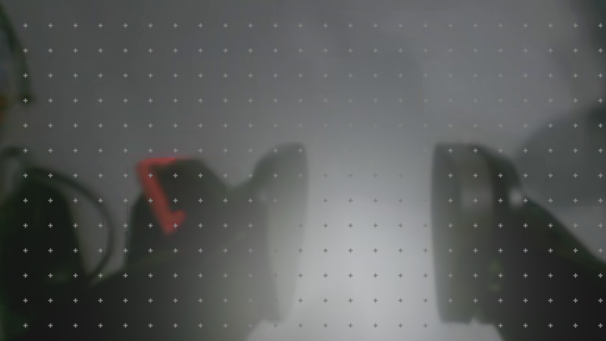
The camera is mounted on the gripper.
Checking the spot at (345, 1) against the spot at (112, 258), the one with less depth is the spot at (345, 1).
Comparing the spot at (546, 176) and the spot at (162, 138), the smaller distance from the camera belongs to the spot at (546, 176).
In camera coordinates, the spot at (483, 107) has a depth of 0.151m.
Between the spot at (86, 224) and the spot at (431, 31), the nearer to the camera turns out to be the spot at (431, 31).
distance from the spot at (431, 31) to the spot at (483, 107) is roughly 0.037m
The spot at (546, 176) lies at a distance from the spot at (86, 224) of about 0.304m.
